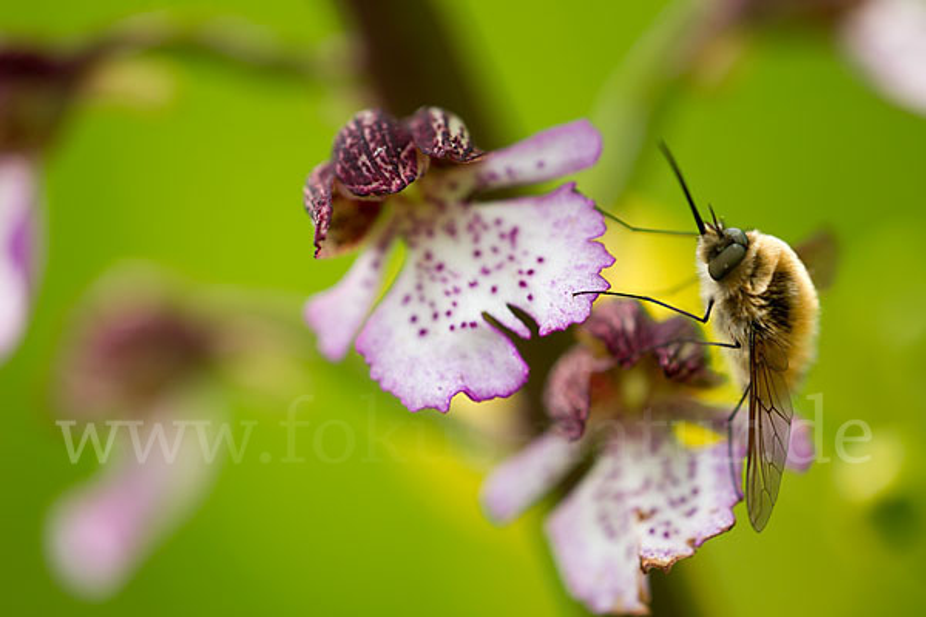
(1) Quick one: depth of the bee fly (centimeters)?
Solution: 10.4 cm
(2) Estimate the actual length of the bee fly. I need it in centimeters.
Solution: 1.9 cm
(3) What's the distance to the orchid flower near x=628, y=458 from the camera position (centimeters)?
Solution: 10.7 cm
